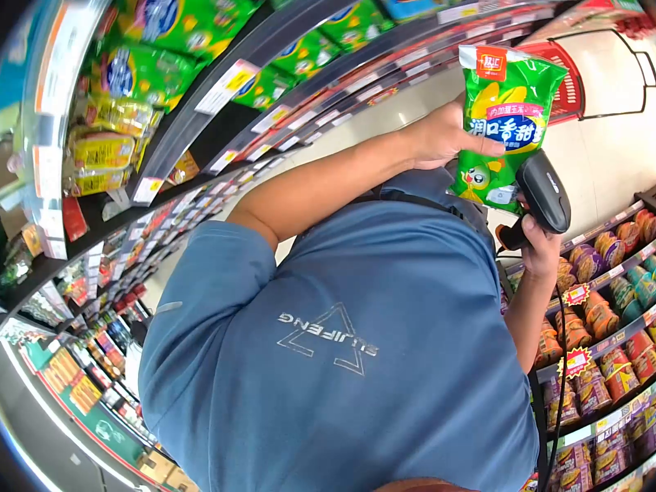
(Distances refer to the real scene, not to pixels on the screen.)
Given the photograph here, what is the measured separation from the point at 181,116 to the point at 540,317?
60.5cm

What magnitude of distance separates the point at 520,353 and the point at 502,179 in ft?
0.910

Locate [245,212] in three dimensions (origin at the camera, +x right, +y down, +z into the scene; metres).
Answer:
(-0.104, -0.042, 0.302)

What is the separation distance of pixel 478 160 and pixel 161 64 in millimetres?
426

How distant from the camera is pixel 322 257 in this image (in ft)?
0.772

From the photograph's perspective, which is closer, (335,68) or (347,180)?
(347,180)

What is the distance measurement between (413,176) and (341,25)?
0.296 m

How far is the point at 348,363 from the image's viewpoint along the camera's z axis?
0.151 meters

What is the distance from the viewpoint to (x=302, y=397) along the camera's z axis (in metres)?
0.135

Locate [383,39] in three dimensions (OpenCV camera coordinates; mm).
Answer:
(100, -398, 356)

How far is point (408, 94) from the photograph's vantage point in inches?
38.23

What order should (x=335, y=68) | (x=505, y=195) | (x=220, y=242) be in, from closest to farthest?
(x=220, y=242)
(x=505, y=195)
(x=335, y=68)

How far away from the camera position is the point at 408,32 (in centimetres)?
35.0

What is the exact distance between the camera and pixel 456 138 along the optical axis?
8.73 inches

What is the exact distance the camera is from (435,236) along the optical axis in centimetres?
26.0

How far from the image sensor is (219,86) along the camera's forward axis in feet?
0.850

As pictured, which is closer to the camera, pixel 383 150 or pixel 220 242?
pixel 220 242

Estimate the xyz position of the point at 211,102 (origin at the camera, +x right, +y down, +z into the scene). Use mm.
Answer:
(-164, -195, 280)

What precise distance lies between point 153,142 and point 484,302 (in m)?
0.549

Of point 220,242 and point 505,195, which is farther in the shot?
point 505,195

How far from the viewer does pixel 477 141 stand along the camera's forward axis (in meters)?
0.221

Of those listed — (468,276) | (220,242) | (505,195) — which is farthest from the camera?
(505,195)

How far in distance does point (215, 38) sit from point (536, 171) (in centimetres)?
40.5
